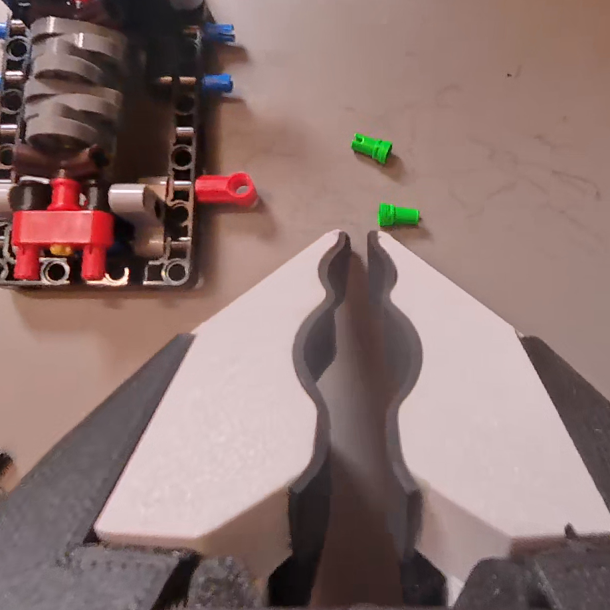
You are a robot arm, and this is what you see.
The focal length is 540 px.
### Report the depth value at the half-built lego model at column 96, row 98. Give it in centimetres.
About 14 cm.

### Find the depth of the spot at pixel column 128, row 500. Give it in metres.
About 0.07 m.

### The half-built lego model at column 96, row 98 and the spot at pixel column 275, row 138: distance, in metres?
About 0.05 m.

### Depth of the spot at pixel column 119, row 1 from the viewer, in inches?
About 6 in.

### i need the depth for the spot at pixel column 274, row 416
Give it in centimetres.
About 8 cm.

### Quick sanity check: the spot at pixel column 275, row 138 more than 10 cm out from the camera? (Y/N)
Y.

